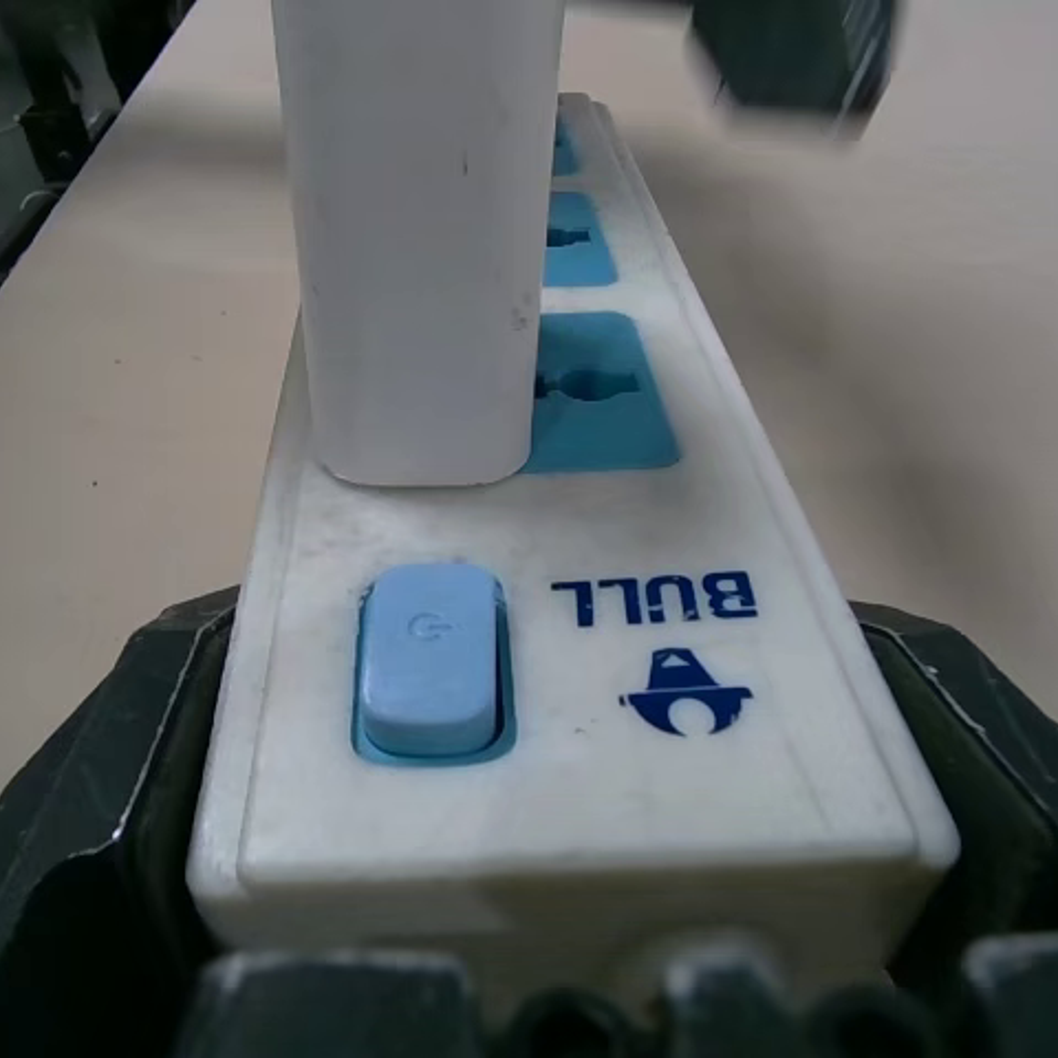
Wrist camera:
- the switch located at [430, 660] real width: 1.1 cm
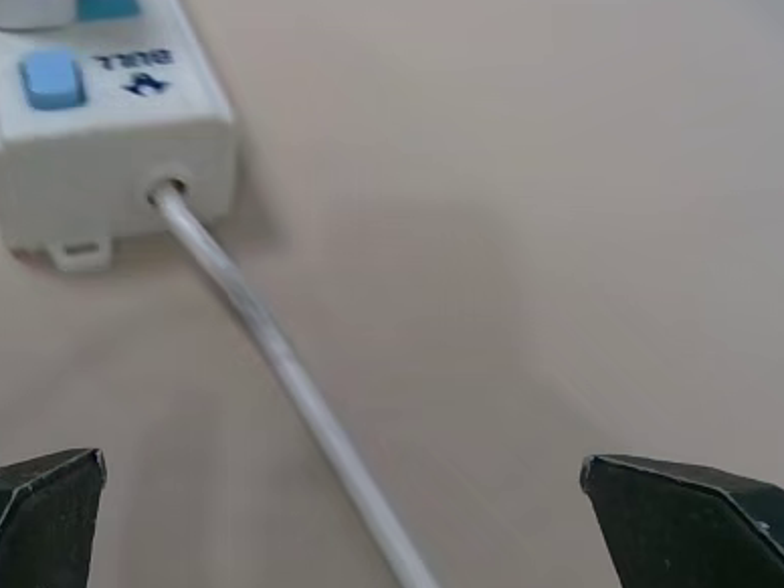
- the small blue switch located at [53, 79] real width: 1.3 cm
